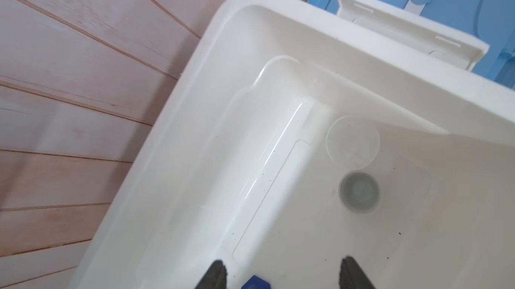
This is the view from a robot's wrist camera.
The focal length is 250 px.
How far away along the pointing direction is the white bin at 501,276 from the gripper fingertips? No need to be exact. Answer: 2 cm.
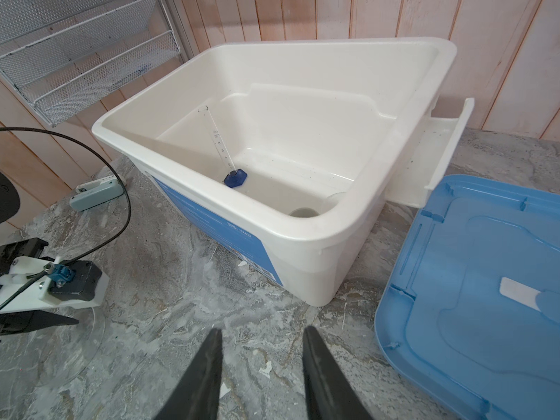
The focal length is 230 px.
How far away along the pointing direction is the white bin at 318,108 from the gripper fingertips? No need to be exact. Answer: 29 cm.
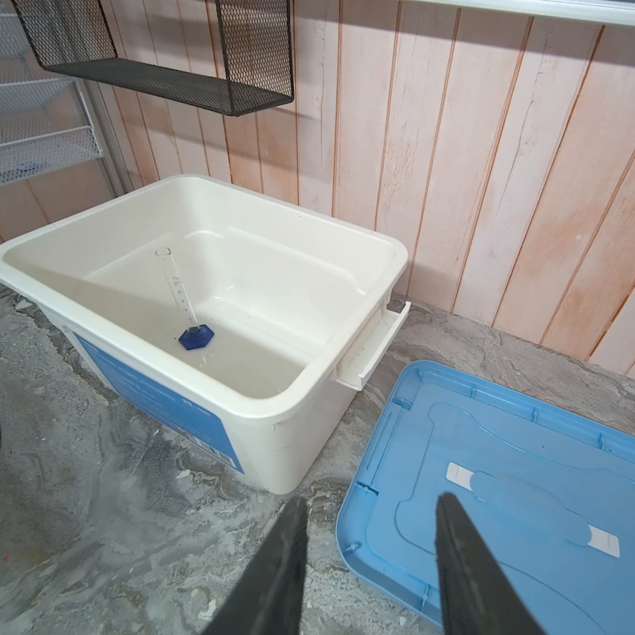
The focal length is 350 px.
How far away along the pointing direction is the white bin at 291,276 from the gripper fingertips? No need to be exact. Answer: 37 cm.
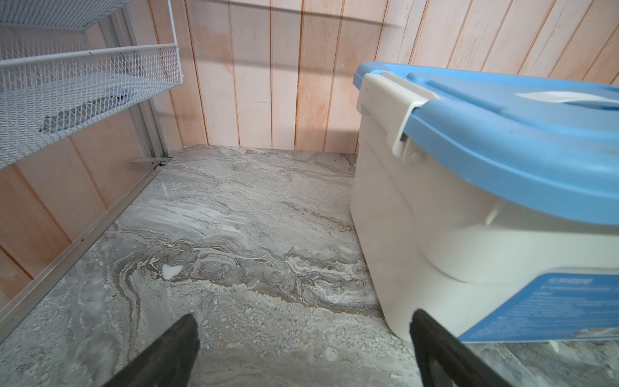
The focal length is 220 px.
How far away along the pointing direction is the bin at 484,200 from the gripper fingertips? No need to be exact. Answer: 2 cm.
